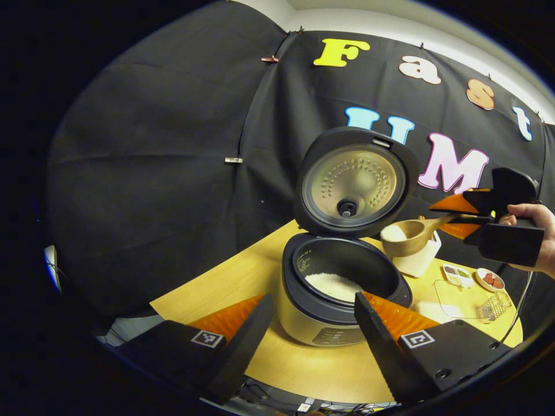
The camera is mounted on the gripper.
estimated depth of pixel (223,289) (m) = 0.388
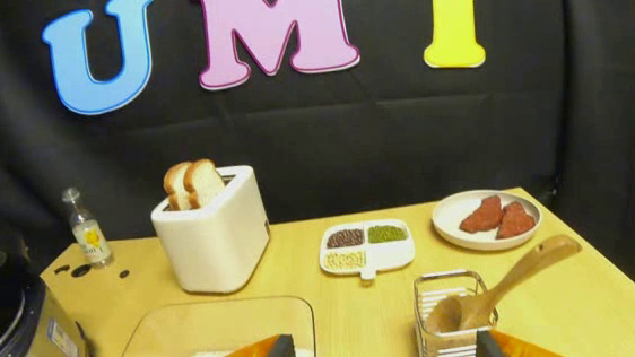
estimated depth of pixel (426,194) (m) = 0.927
